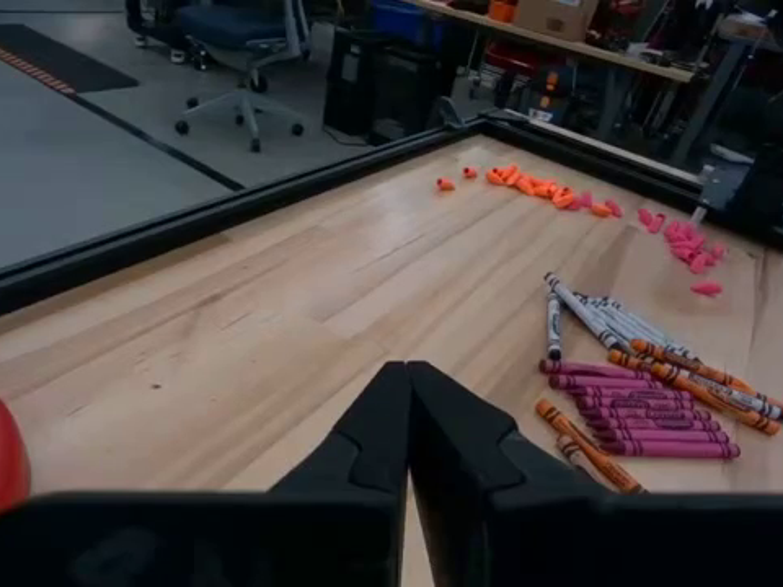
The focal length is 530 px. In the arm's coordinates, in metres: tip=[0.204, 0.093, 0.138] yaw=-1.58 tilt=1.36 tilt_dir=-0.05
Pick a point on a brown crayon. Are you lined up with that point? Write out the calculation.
Brown crayon: pixel (666, 372)
Spot straight below the gripper: below the image
Gap right in the image ~ 0.222 m
Gap up in the image ~ 0.196 m
Image right, in the arm's axes = (cos(yaw), sin(yaw)) = (cos(-1.58), sin(-1.58)) = (-0.009, -1.000)
Image up, in the arm's axes = (-sin(yaw), cos(yaw)) = (1.000, -0.009)
Move = gap right * image right + gap up * image up = 0.222 * (-0.009, -1.000) + 0.196 * (1.000, -0.009) = (0.194, -0.224) m
New position = tip + move = (0.204, 0.093) + (0.194, -0.224) = (0.398, -0.131) m
Distance to move = sqrt(0.194**2 + (-0.224)**2) = 0.296 m
Lined up (within 0.02 m)? 0.296 >= 0.02, so no
